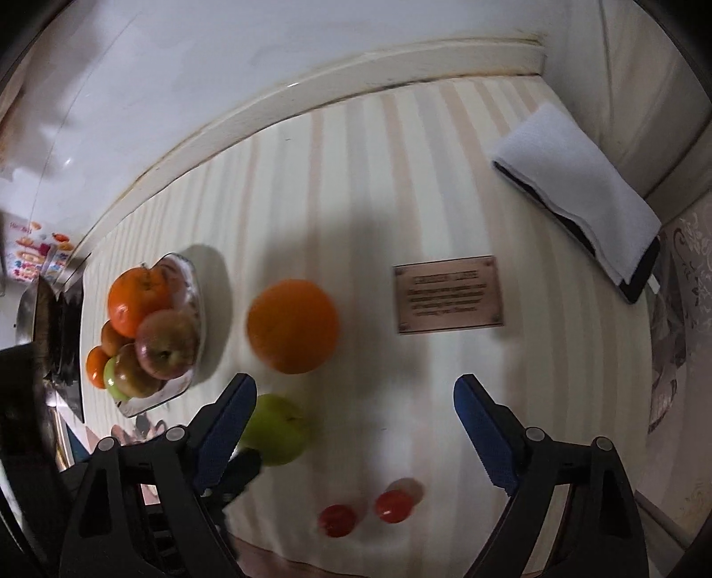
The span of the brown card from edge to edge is 4.9 cm.
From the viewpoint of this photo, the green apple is 16.0 cm away.
